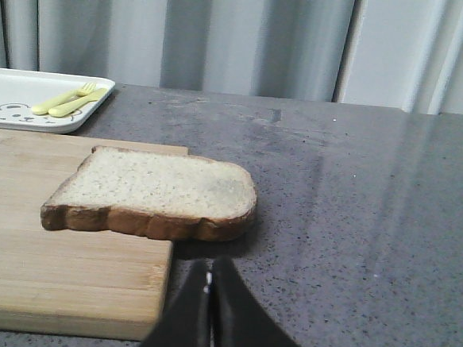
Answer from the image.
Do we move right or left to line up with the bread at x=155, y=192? Left
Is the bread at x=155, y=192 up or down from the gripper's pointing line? Down
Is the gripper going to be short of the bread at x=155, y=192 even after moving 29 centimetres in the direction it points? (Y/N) N
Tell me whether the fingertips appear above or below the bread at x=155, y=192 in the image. Below
